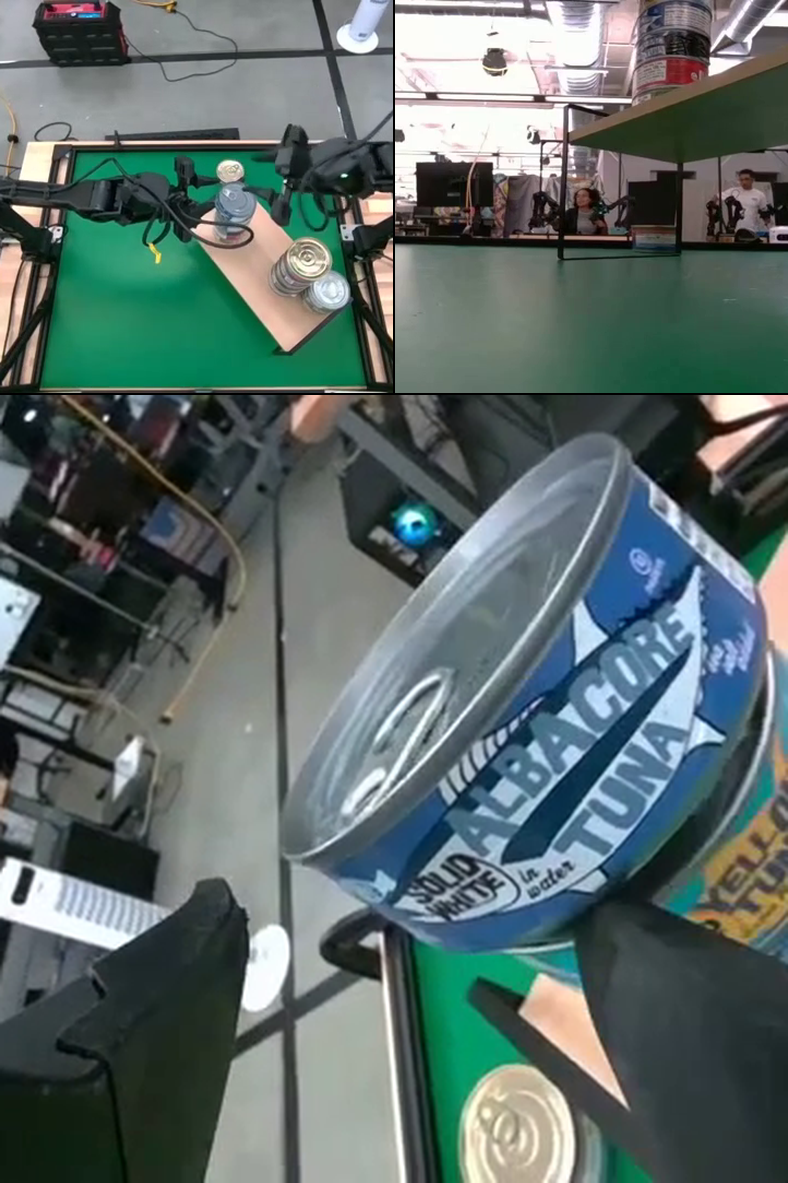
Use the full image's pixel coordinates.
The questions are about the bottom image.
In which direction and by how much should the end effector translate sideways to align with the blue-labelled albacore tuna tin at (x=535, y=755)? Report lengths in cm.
1.6 centimeters right.
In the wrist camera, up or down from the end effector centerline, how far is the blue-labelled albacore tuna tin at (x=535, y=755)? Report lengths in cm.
A correction of 2.8 centimeters up.
